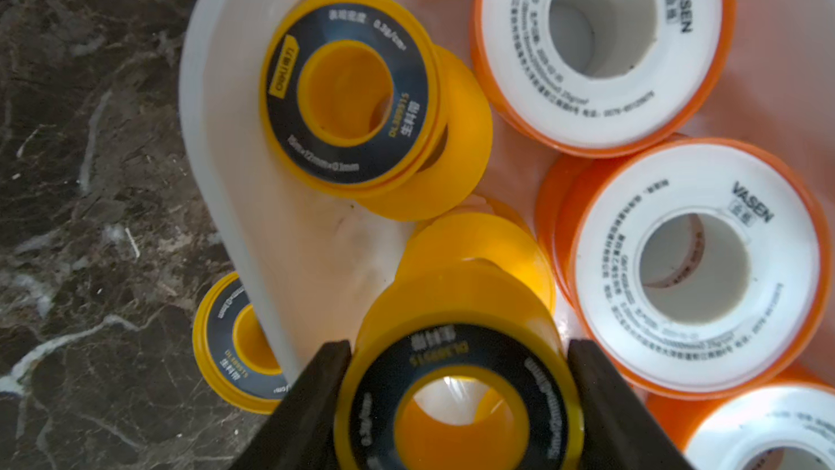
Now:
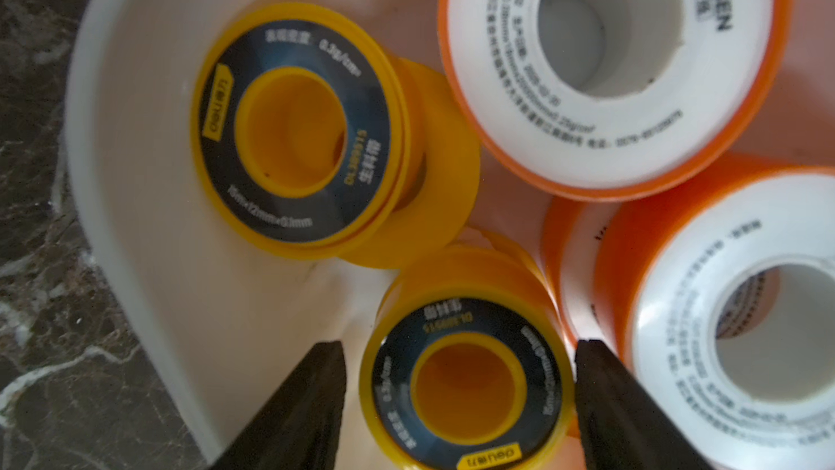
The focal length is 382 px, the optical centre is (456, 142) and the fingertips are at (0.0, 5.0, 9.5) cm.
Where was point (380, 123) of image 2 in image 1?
[420, 88]
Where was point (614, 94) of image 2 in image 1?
[604, 75]
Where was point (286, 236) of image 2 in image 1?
[336, 178]
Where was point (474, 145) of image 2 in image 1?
[488, 118]
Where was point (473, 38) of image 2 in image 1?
[499, 25]
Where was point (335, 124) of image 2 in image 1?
[378, 91]
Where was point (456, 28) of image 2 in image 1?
[487, 16]
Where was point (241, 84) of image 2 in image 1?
[305, 52]
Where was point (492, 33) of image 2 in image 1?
[514, 22]
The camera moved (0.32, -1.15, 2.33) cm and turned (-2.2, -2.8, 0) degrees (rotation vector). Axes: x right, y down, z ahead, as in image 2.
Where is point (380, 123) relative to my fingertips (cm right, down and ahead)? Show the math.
Same point in image 1: (420, 88)
Lens distortion: small, but non-square pixels can throw off triangulation
Depth ≈ 8.8 cm
Right of the camera = (x - centre x) · depth / focal length = (380 - 456) · 8.8 / 382 = -1.8 cm
Down from the camera = (y - centre y) · depth / focal length = (123 - 142) · 8.8 / 382 = -0.4 cm
Offset = (right, down, depth) - fingertips = (-1.8, -0.4, 8.8) - (0.0, 5.0, 9.5) = (-1.8, -5.4, -0.7) cm
If I closed now, would that point be between the fingertips? no
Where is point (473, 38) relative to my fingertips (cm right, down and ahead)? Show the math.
Same point in image 1: (499, 25)
Lens distortion: small, but non-square pixels can throw off triangulation
Depth ≈ 7.8 cm
Right of the camera = (x - centre x) · depth / focal length = (473 - 456) · 7.8 / 382 = 0.3 cm
Down from the camera = (y - centre y) · depth / focal length = (38 - 142) · 7.8 / 382 = -2.1 cm
Offset = (right, down, depth) - fingertips = (0.3, -2.1, 7.8) - (0.0, 5.0, 9.5) = (0.3, -7.1, -1.7) cm
If I closed now, would that point be between the fingertips? no
